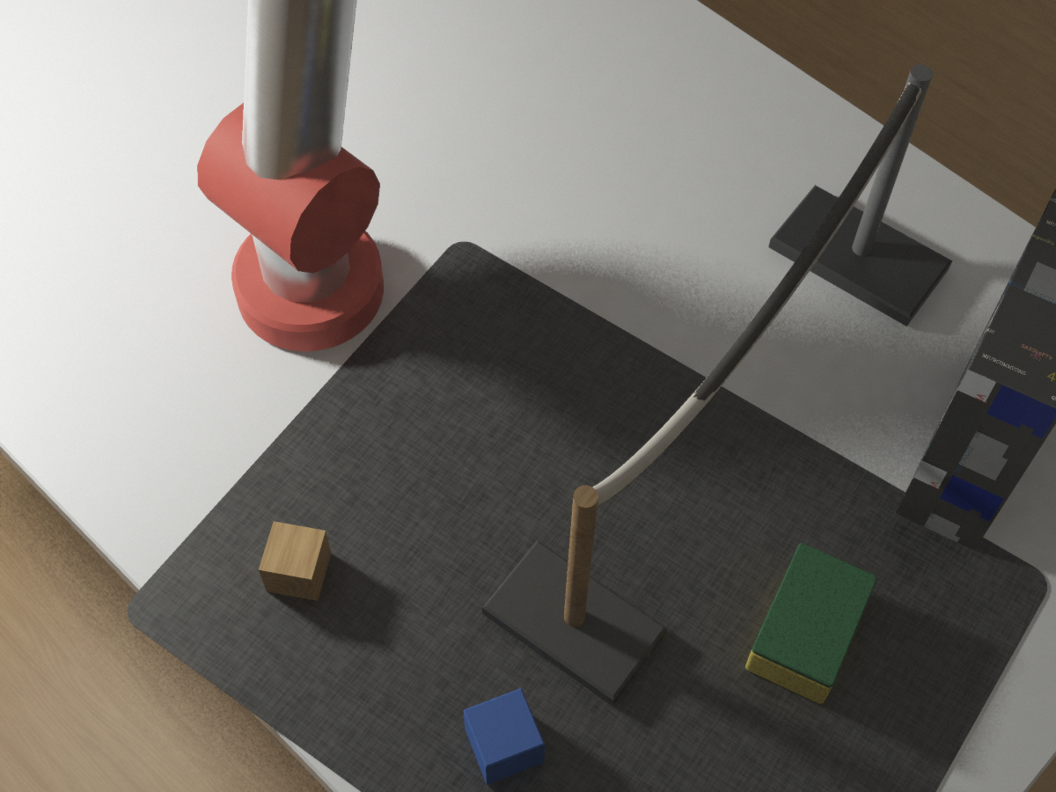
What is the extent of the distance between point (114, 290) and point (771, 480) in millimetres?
531

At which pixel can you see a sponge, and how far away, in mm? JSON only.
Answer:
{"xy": [811, 623], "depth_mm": 983}

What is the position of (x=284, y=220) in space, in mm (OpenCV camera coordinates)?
(-165, -119, 1001)

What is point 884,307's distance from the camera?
1.149 meters

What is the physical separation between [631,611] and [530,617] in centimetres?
7.0

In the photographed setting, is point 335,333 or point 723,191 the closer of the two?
point 335,333

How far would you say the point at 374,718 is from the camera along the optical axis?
98.7cm

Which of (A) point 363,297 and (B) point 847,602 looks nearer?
(B) point 847,602

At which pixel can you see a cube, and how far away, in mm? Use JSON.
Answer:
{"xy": [504, 736], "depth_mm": 940}

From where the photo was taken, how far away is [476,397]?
1.115 metres

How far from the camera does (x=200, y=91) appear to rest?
127.0cm

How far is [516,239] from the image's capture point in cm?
119.2

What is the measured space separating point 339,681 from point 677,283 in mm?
413

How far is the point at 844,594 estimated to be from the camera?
994 millimetres

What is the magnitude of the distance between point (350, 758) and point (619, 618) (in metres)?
0.203

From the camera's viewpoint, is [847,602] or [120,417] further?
[120,417]

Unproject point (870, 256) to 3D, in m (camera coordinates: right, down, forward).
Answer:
(0.271, -0.110, 1.167)

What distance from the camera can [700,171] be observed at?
1230mm

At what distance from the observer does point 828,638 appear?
38.50 inches
